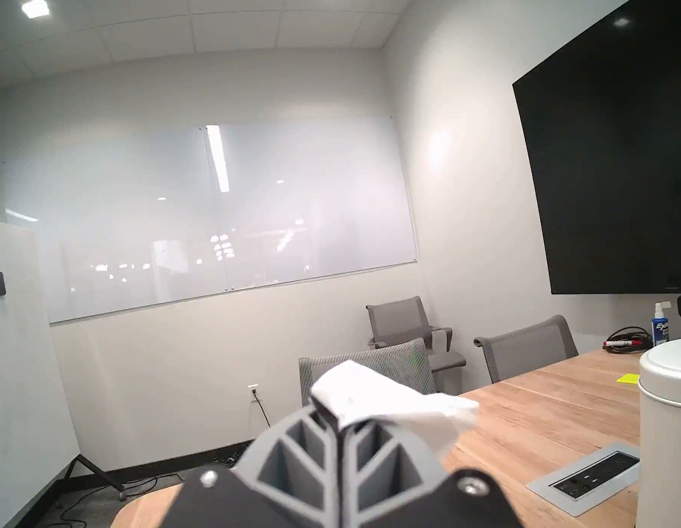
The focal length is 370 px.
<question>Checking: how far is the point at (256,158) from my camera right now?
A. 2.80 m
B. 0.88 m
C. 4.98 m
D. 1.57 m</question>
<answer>A.</answer>
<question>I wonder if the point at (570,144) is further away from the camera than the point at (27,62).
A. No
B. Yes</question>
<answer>A.</answer>
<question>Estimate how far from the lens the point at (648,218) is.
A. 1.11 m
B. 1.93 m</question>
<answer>A.</answer>
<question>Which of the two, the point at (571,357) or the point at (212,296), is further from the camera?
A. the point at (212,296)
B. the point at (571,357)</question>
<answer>A.</answer>
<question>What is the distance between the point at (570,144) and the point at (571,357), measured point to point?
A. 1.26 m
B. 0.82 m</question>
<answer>B.</answer>
